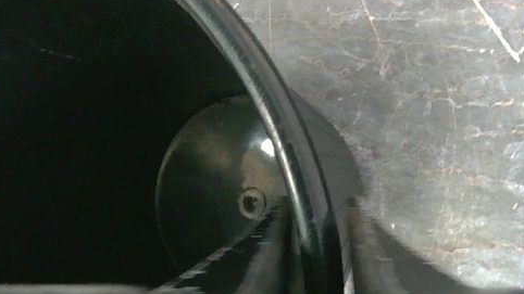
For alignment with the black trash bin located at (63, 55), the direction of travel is left.
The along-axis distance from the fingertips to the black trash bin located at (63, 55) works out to 0.08 metres.
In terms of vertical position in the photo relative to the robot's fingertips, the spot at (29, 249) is further down.
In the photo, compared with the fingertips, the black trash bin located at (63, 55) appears higher.
